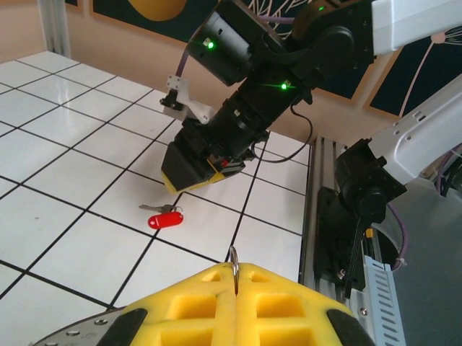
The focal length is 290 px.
> How far must I push the gripper forward so the fingertips line up with the glossy oblong red tag at 169,219? Reply in plain English.
The axial distance from the jaws to the glossy oblong red tag at 169,219 is 0.259 meters.
> right shift needed to reach the glossy oblong red tag at 169,219?
no
